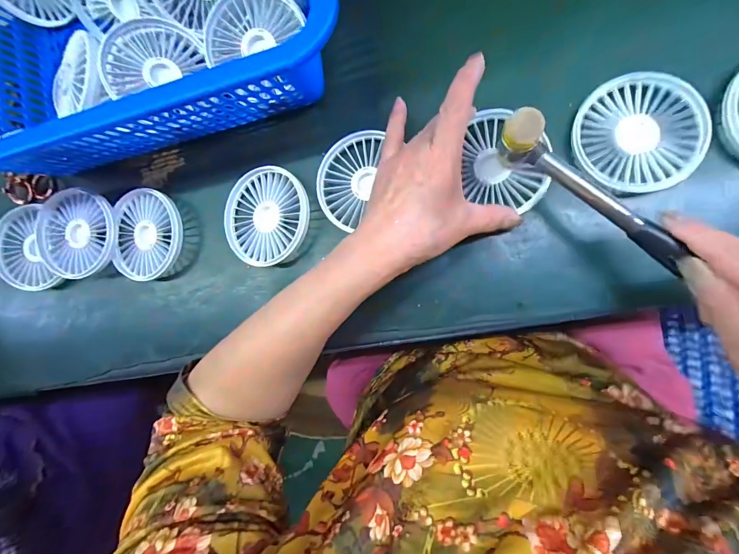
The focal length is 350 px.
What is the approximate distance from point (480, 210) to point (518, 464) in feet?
0.549

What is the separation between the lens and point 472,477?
0.619 feet

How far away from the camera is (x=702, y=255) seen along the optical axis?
0.686 ft

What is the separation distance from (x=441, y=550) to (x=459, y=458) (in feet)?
0.153

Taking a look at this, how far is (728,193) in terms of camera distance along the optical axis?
264mm

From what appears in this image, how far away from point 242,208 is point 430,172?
7.78 inches

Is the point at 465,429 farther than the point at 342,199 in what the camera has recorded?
No

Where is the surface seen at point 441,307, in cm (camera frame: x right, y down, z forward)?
(6.3, 2.6, 30.5)

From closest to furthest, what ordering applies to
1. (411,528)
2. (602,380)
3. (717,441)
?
(411,528)
(717,441)
(602,380)

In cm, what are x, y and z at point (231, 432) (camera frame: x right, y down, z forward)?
(-9.6, 10.9, 24.5)

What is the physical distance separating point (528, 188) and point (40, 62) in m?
0.525

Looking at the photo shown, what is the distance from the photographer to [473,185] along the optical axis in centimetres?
29.3

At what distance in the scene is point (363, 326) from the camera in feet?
1.007

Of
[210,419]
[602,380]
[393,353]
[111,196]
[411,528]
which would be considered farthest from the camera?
[393,353]

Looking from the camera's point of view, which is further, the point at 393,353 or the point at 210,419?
the point at 393,353

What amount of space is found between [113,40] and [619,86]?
412 millimetres

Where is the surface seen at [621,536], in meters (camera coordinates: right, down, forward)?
(0.108, 0.111, 0.150)

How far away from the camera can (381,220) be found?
244mm

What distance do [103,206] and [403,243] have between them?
0.310 metres

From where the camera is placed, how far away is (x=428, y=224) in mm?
236

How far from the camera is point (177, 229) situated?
0.338 metres

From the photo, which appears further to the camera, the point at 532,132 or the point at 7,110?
the point at 7,110

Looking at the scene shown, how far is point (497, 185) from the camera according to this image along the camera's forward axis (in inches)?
11.42
